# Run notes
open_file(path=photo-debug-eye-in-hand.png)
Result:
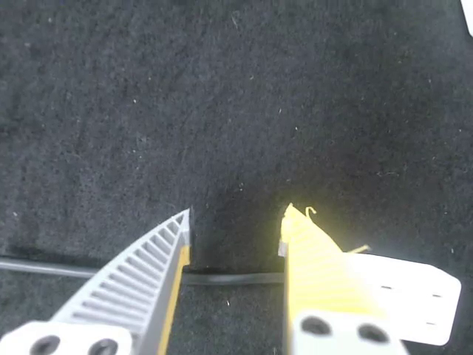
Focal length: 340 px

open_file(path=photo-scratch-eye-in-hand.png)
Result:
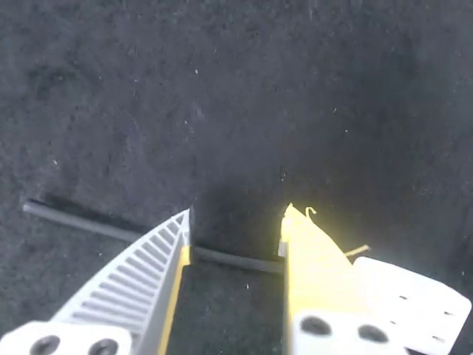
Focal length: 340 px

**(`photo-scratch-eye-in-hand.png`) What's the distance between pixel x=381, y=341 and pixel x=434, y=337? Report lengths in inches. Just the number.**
3.9

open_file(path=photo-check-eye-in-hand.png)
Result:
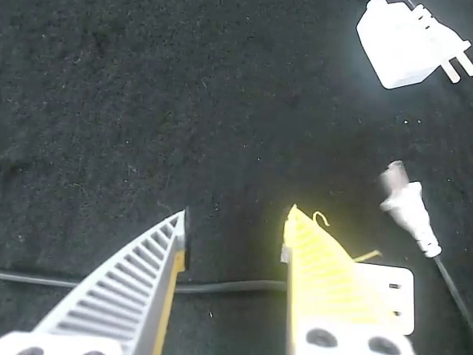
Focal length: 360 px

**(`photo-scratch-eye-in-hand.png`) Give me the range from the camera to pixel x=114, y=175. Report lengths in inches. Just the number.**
5.3

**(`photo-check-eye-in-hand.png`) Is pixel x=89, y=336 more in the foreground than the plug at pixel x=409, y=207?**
yes

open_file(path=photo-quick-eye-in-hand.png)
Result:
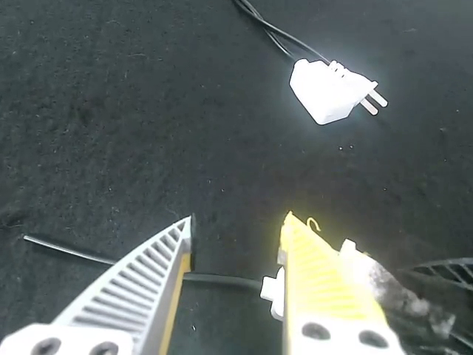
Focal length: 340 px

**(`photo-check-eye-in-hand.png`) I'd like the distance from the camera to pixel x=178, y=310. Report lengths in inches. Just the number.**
6.7

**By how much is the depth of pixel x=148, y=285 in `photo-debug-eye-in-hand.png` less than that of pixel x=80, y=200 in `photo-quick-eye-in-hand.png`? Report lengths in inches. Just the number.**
4.3

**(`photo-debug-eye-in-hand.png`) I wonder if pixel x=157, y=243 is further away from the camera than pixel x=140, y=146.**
no

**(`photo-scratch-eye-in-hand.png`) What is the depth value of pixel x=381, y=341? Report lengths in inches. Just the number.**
2.6

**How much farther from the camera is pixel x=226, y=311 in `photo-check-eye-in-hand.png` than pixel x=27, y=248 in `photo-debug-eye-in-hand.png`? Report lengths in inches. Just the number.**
1.5

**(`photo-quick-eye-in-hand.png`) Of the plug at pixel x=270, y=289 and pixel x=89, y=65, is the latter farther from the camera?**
yes

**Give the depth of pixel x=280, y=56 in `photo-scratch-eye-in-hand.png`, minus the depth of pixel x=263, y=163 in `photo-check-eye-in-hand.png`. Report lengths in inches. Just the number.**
-2.3

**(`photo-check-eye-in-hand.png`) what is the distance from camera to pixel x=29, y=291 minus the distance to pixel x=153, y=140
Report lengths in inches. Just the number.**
-1.2

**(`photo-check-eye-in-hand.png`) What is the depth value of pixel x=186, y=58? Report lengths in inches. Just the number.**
8.2

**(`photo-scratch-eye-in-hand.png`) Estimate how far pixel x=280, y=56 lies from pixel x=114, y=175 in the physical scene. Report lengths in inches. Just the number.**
3.3

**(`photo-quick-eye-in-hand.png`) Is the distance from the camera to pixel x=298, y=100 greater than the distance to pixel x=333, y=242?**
yes

